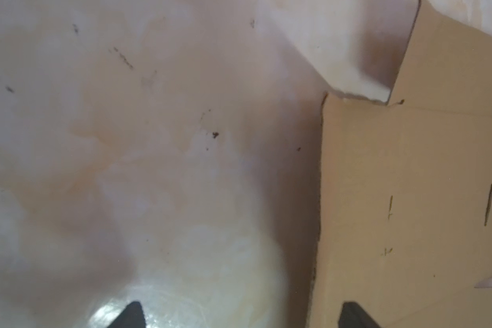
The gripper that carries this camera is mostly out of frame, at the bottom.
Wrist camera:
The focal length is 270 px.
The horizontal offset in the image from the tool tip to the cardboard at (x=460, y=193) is 184 mm to the right.
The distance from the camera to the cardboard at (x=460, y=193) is 223 mm.
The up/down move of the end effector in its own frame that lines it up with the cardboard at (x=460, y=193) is 32 mm down.
